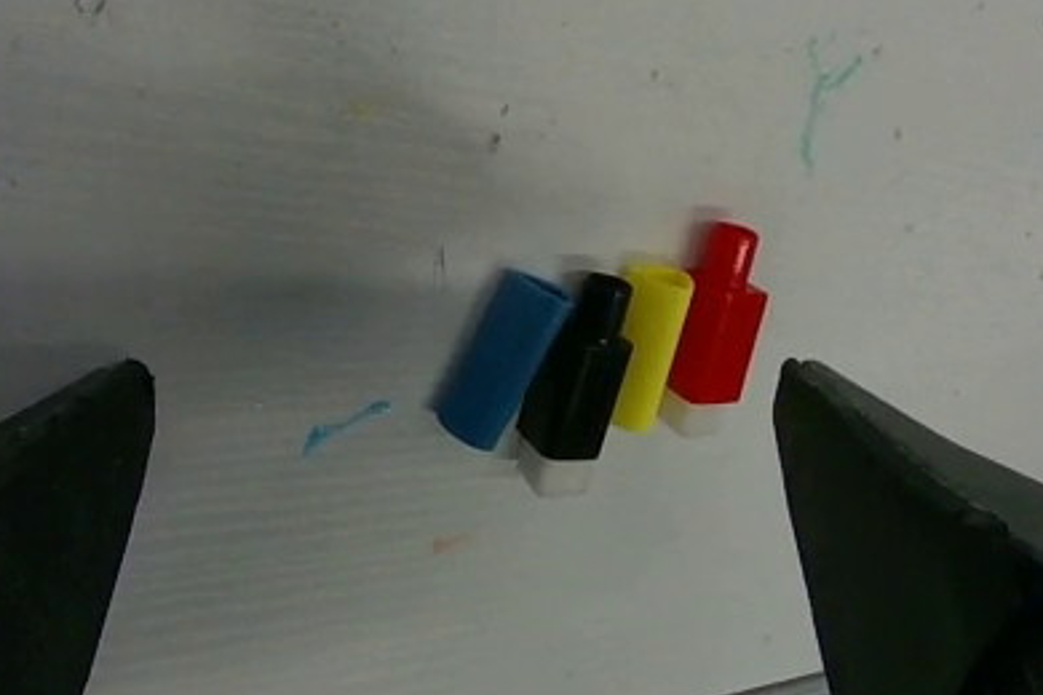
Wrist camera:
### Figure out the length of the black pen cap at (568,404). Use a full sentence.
The longest measurement of the black pen cap at (568,404) is around 4 cm.

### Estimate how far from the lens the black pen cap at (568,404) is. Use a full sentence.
The distance from the camera to the black pen cap at (568,404) is 19 cm.

